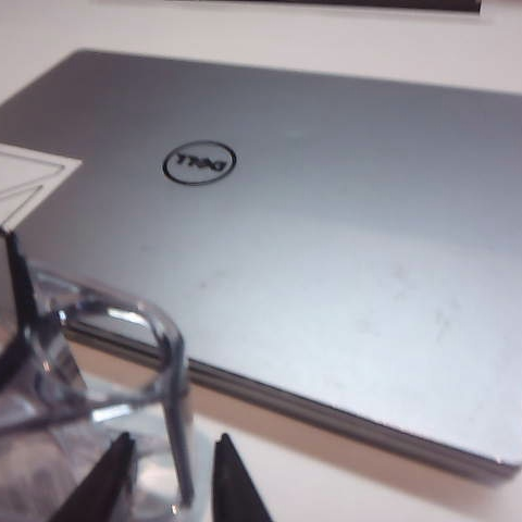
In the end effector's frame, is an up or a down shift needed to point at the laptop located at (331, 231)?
Down
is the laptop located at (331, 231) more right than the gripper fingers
Yep
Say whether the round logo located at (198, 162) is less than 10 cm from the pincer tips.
Nope
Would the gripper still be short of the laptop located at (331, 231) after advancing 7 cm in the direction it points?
Yep
